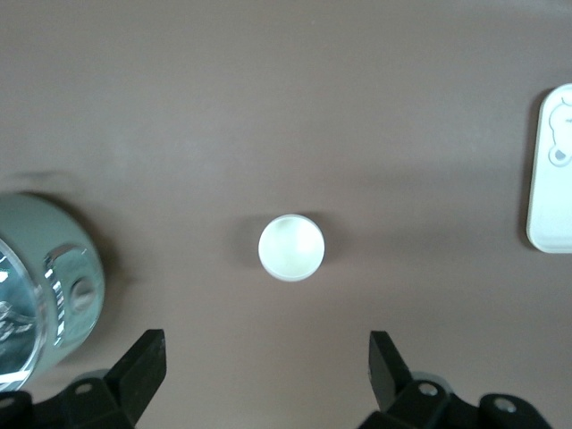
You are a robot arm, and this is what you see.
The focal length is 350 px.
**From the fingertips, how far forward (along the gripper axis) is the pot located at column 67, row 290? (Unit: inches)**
about 9.1 inches

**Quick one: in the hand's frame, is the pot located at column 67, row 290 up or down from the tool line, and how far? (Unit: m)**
down 0.042 meters

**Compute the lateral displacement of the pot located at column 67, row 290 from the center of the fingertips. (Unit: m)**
left 0.247 meters

